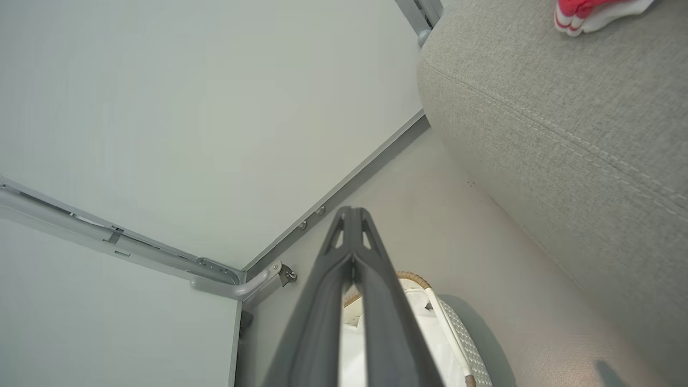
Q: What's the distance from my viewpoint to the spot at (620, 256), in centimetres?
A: approx. 16.1 centimetres
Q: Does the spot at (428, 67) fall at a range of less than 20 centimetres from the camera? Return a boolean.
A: false
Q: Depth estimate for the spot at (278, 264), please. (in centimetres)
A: approx. 84.2 centimetres
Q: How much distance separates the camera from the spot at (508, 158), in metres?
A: approx. 0.240 metres
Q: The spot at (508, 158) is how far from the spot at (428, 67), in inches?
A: approx. 7.3 inches
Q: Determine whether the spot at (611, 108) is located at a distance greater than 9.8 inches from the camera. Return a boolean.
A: false
